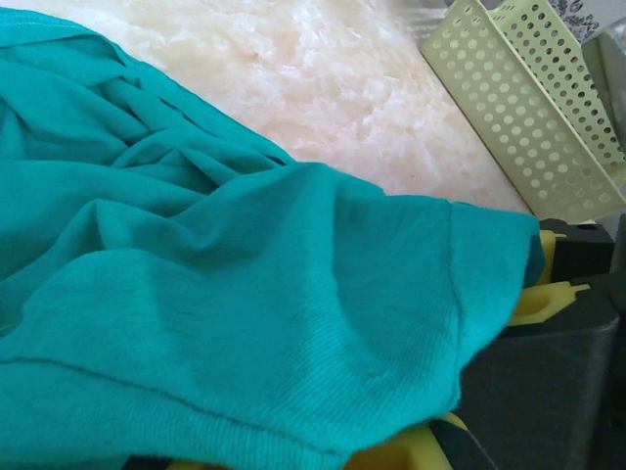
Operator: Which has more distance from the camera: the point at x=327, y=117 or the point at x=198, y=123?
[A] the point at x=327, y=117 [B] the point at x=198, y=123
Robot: A
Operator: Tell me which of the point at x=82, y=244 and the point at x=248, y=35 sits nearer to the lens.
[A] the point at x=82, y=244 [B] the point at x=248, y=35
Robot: A
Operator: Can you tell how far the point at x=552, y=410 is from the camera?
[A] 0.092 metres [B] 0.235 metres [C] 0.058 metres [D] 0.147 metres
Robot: A
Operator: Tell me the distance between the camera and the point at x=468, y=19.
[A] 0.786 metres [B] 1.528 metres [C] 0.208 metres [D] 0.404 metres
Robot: D
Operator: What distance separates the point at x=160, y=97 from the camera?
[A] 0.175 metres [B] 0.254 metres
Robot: B
